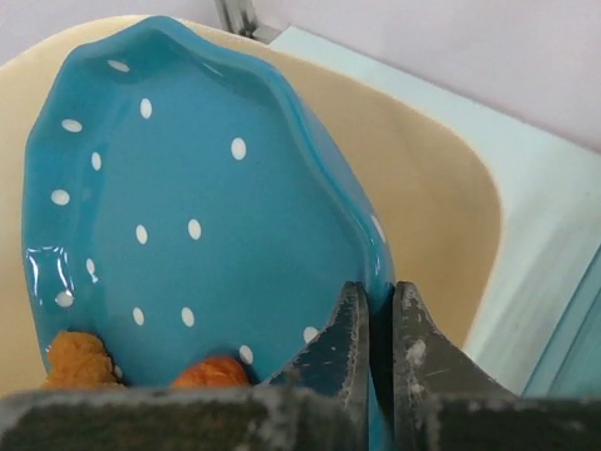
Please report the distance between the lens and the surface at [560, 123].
around 49.7 cm

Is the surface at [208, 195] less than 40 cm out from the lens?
yes

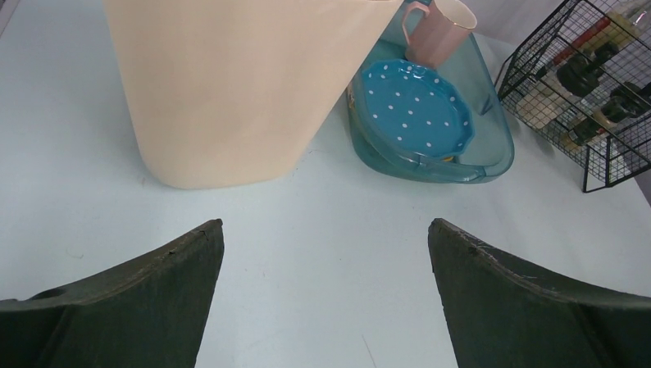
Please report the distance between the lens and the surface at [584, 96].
around 56.4 cm

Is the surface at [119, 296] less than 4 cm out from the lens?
no

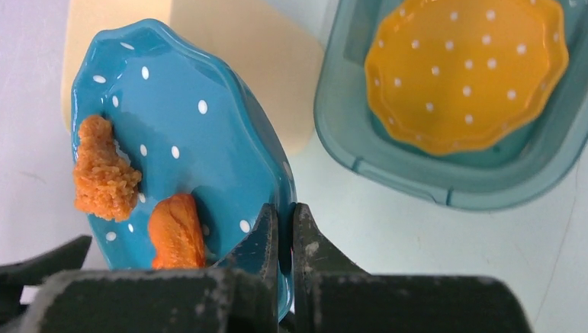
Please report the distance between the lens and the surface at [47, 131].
around 58.6 cm

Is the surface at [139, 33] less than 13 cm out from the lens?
no

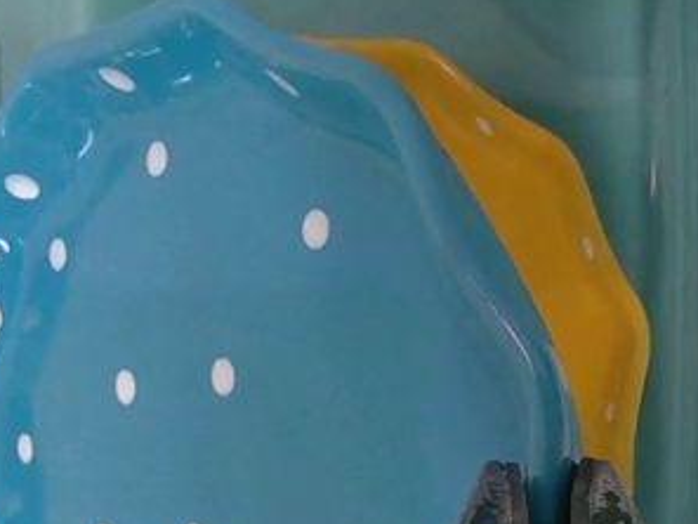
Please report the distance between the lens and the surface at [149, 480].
around 21.1 cm

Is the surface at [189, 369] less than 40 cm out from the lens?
yes

